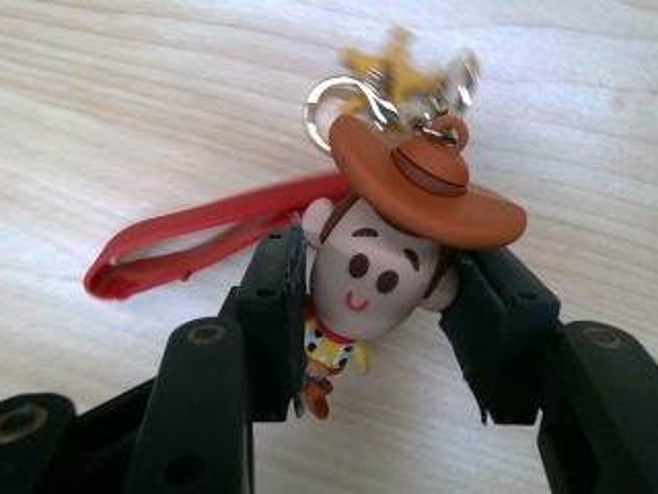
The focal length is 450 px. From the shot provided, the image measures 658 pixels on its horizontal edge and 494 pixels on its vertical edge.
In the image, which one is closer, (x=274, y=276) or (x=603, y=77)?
(x=274, y=276)

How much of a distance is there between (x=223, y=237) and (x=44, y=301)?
65mm

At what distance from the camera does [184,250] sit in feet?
0.478

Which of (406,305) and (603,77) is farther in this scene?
(603,77)

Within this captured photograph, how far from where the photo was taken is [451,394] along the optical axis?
0.479 ft

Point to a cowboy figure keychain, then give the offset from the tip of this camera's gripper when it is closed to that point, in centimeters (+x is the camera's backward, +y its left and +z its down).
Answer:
(379, 252), offset (2.5, 0.2, -0.5)

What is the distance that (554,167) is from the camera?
0.456 ft

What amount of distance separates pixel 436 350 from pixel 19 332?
138mm

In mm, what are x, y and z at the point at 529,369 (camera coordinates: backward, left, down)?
(-76, -35, 21)

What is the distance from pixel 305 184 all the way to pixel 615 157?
0.322ft

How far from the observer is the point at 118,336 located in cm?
14.9

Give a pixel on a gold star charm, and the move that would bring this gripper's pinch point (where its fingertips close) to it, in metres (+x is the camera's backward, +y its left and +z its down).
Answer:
(399, 66), offset (-0.025, -0.010, -0.062)

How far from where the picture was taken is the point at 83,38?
0.466 feet

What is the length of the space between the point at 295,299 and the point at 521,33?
0.112 meters

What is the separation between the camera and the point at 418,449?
0.148 meters

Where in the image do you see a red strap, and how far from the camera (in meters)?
[188, 248], 0.146 meters

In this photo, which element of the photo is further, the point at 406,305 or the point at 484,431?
the point at 484,431

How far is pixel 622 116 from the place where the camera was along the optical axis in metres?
0.137

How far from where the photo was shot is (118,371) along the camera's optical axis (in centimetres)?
15.0

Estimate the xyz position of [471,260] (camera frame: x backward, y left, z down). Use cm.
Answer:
(-9.1, -2.9, 0.3)
